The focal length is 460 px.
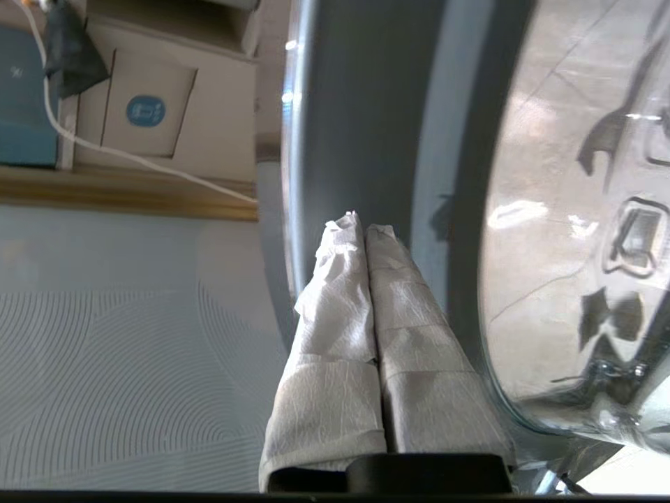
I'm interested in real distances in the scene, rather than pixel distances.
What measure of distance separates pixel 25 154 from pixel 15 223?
16.4cm

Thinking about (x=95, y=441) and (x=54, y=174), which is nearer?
(x=95, y=441)

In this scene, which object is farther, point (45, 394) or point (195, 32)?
point (195, 32)

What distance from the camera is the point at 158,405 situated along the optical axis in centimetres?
91.7

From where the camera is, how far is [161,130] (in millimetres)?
1163

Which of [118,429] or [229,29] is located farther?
[229,29]

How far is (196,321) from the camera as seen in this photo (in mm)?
1080

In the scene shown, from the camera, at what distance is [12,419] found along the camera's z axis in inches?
31.31

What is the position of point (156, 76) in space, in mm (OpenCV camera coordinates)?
(-424, -415, 1064)

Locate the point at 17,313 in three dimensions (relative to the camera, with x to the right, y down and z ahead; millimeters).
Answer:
(-665, 129, 921)

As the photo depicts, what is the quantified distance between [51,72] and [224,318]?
659mm

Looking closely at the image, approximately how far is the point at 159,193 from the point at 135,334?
0.432m

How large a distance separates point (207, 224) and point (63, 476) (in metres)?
0.719

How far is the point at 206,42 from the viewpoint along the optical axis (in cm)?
107.3

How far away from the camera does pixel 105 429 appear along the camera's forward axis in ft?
2.781

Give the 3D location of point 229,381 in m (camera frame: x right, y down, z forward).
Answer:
(-0.238, 0.292, 1.012)

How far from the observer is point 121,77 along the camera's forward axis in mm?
1029

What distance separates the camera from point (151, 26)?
99.7 cm

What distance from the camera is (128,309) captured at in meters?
1.032

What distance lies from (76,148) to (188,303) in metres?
0.465

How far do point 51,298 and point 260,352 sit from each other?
479 mm
